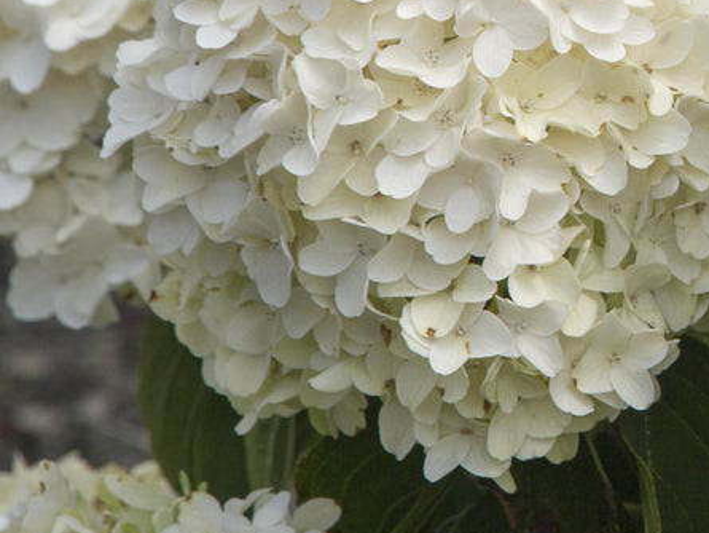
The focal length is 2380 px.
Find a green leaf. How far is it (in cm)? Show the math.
Location: (187, 417)
Opposite edges: (147, 321), (227, 498)
Span in the image = √((227 − 147)² + (498 − 321)²) = 194 px
Actual span ≈ 4.8 cm
Depth = focal length × actual span / span in the image = 2380 × 4.8 / 194 = 58.9 cm
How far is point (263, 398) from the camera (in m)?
0.480
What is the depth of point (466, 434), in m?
0.459
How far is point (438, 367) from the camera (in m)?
0.438
